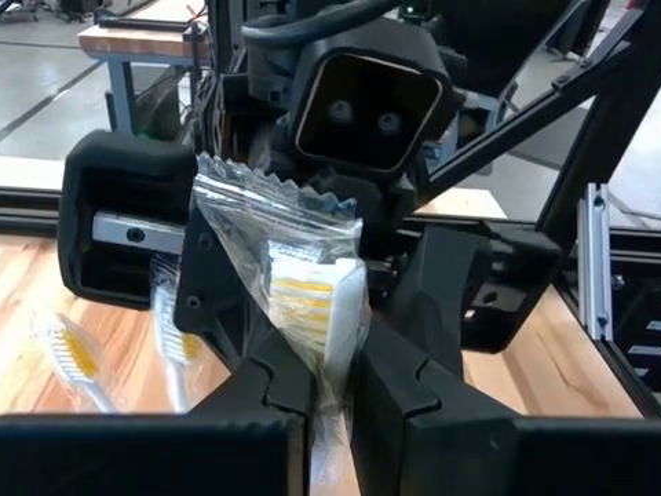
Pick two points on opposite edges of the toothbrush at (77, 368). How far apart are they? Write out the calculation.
Actual size ≈ 1.5 cm
Edge pixels: (62, 376), (95, 359)
Apparent size = √((95 − 62)² + (376 − 359)²) = 37 px
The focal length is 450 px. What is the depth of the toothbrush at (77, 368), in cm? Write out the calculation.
Distance = focal length × actual size / apparent size = 450 × 1.5 / 37 = 18.2 cm
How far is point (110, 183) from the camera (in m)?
0.152
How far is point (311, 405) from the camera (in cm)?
6.5
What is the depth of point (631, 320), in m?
0.533
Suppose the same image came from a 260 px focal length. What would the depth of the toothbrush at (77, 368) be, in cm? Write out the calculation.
Distance = focal length × actual size / apparent size = 260 × 1.5 / 37 = 10.5 cm
